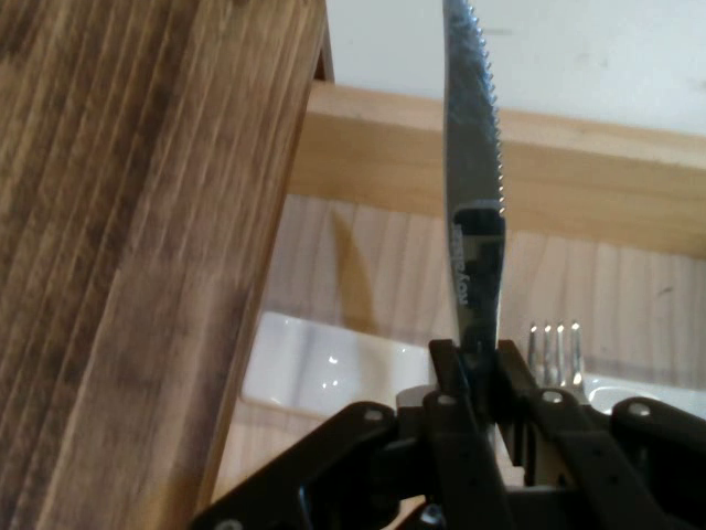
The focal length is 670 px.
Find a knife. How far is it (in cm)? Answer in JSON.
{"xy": [471, 146], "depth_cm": 16.1}
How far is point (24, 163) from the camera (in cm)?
25.4
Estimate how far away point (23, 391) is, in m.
0.224
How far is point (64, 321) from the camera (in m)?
0.232
